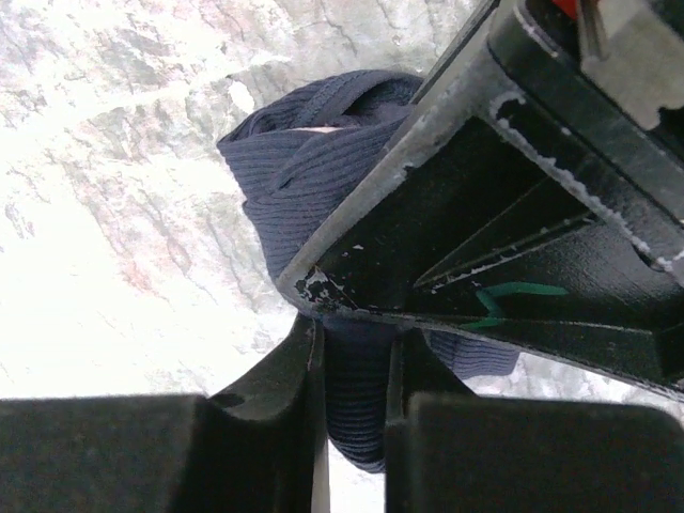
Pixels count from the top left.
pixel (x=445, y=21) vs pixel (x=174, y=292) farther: Pixel (x=174, y=292).
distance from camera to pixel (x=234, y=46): 11.9cm.
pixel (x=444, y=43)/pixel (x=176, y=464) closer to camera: Pixel (x=176, y=464).
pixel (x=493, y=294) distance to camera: 9.2cm.
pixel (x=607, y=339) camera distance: 8.6cm.
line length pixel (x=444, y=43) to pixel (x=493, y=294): 6.6cm.
